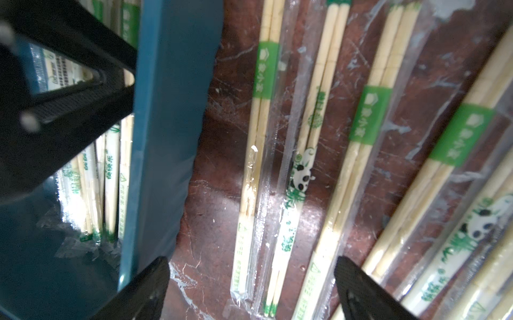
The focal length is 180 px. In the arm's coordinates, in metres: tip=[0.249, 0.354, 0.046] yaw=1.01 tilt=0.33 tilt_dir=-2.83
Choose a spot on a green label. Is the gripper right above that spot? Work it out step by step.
Green label: pixel (373, 106)
Spot straight below the gripper: (264, 224)
Error right in the picture ≈ 0.054 m
Error up in the picture ≈ 0.076 m
Picture right, in the arm's axes = (cos(yaw), sin(yaw)) = (cos(1.01), sin(1.01)) = (0.532, 0.847)
Picture up, in the arm's axes = (-sin(yaw), cos(yaw)) = (-0.847, 0.532)
Move = error right × picture right + error up × picture up = 0.054 × (0.532, 0.847) + 0.076 × (-0.847, 0.532) = (-0.036, 0.086) m
Goal = tip + move = (0.249, 0.354) + (-0.036, 0.086) = (0.213, 0.440) m
Distance to move = √((-0.036)² + 0.086²) = 0.093 m
Lined up (within 0.02 m)? 0.093 ≥ 0.02, so no
